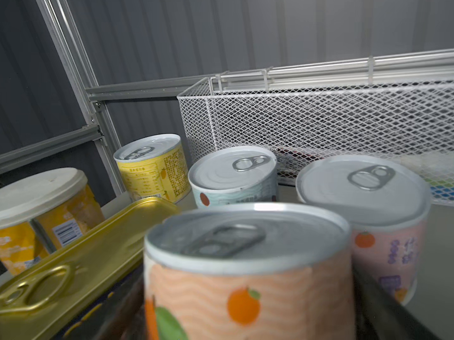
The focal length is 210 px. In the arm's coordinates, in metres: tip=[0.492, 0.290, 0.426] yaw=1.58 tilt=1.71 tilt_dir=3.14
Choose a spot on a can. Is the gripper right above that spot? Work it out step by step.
Can: at (367, 188)
Where the gripper would land: (250, 270)
Gap right in the image: about 0.071 m
Gap up in the image: about 0.040 m
Image right, in the arm's axes = (cos(yaw), sin(yaw)) = (cos(1.58), sin(1.58)) = (-0.009, 1.000)
Image up, in the arm's axes = (-sin(yaw), cos(yaw)) = (-1.000, -0.009)
Move = gap right * image right + gap up * image up = 0.071 * (-0.009, 1.000) + 0.040 * (-1.000, -0.009) = (-0.041, 0.071) m
Goal = tip + move = (0.492, 0.290) + (-0.041, 0.071) = (0.451, 0.361) m
Distance to move = sqrt((-0.041)^2 + 0.071^2) = 0.082 m
Lined up (within 0.02 m)? 0.082 >= 0.02, so no
